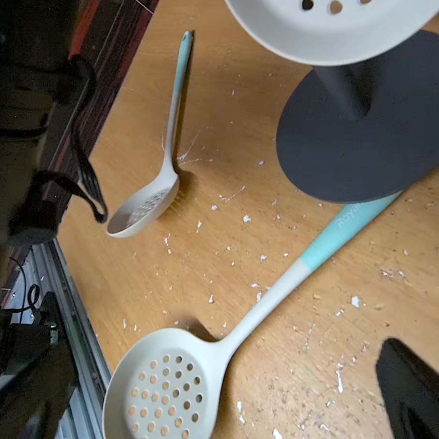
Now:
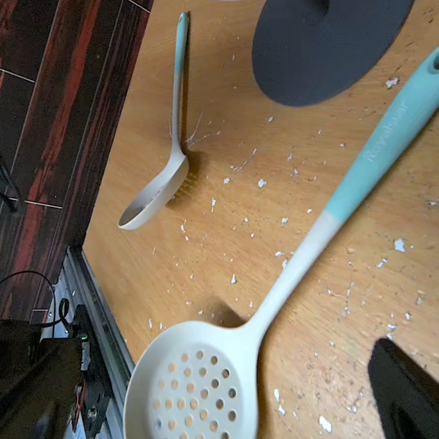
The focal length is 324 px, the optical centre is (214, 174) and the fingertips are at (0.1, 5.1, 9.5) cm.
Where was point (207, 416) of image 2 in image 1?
[175, 413]
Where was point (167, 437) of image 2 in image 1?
[138, 423]
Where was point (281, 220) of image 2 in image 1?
[260, 256]
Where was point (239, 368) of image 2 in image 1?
[208, 378]
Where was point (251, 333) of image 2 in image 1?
[223, 350]
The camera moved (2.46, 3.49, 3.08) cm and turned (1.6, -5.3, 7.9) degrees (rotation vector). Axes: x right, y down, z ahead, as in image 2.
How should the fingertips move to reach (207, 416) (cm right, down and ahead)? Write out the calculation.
Same point in image 1: (175, 413)
Lens distortion: small, but non-square pixels can throw off triangulation
Depth by eye ≈ 23.5 cm
Right of the camera ≈ -0.5 cm
Down from the camera ≈ 16.4 cm
Offset = (right, down, depth) − fingertips = (-0.5, 16.4, 23.5) − (0.1, 5.1, 9.5) = (-0.6, 11.3, 14.0) cm
Would the fingertips close on that exact spot? no
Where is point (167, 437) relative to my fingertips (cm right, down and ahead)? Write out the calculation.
Same point in image 1: (138, 423)
Lens distortion: small, but non-square pixels can throw off triangulation
Depth by eye ≈ 23.7 cm
Right of the camera ≈ -3.4 cm
Down from the camera ≈ 18.0 cm
Offset = (right, down, depth) − fingertips = (-3.4, 18.0, 23.7) − (0.1, 5.1, 9.5) = (-3.5, 12.9, 14.2) cm
Would the fingertips close on that exact spot? no
